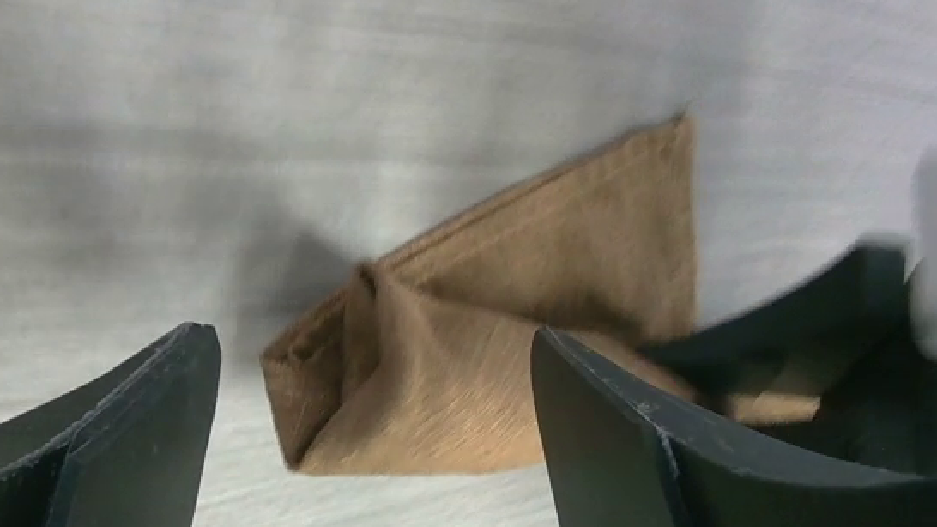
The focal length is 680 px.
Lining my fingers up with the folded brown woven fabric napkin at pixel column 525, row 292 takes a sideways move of 0.054 m right.
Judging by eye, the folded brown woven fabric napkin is 0.247 m from the camera.
